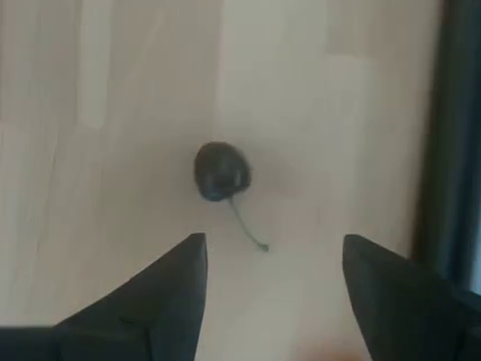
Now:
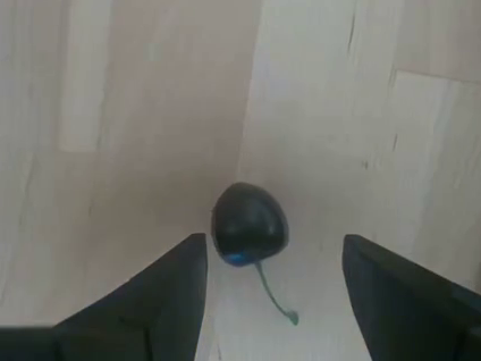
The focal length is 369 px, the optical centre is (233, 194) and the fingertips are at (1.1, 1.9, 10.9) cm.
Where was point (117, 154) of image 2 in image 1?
[120, 128]
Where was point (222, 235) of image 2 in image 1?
[202, 179]
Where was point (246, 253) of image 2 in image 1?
[221, 191]
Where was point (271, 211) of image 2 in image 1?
[238, 159]
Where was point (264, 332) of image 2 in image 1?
[242, 258]
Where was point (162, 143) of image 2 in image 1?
[153, 118]
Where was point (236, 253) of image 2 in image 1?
[214, 192]
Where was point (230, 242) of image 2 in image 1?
[209, 184]
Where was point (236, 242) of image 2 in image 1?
[213, 184]
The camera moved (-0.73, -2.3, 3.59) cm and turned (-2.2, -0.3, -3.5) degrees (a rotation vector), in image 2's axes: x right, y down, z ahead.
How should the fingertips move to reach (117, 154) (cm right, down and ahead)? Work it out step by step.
Same point in image 1: (120, 128)
Lens distortion: small
Corrected for the turn = (120, 128) rotated by (2.2, 0.3, 3.5) degrees = (126, 107)
Parallax in y = 107 - 154 = -47 px
Pixels from centre = 107 - 194 = -87 px
Depth = (focal length * move down - pixels from centre * move ahead) / parallax = (369 * (-2.3) - (-87) * 3.59) / (-47) = (-848.7 - (-312.33)) / (-47) = -536.37 / (-47) = 11.4 cm
Right of the camera = (x - centre x) * depth / focal length = (117 - 233) * 11.4 / 369 = -3.6 cm
Down from the camera = (y - centre y) * depth / focal length = (154 - 194) * 11.4 / 369 = -1.2 cm
From the fingertips = (right, down, depth) - fingertips = (-3.6, -1.2, 11.4) - (1.1, 1.9, 10.9) = (-4.7, -3.1, 0.5) cm
Would closing now pinch that exact spot? no
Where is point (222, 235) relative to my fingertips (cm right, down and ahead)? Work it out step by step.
Same point in image 1: (202, 179)
Lens distortion: small
Corrected for the turn = (202, 179) rotated by (2.2, 0.3, 3.5) degrees = (205, 163)
Parallax in y = 163 - 235 = -72 px
Pixels from centre = 163 - 194 = -31 px
Depth = (focal length * move down - pixels from centre * move ahead) / parallax = (369 * (-2.3) - (-31) * 3.59) / (-72) = (-848.7 - (-111.29)) / (-72) = -737.41 / (-72) = 10.2 cm
Right of the camera = (x - centre x) * depth / focal length = (222 - 233) * 10.2 / 369 = -0.3 cm
Down from the camera = (y - centre y) * depth / focal length = (235 - 194) * 10.2 / 369 = 1.1 cm
From the fingertips = (right, down, depth) - fingertips = (-0.3, 1.1, 10.2) - (1.1, 1.9, 10.9) = (-1.4, -0.8, -0.7) cm
Would closing now pinch that exact spot? yes
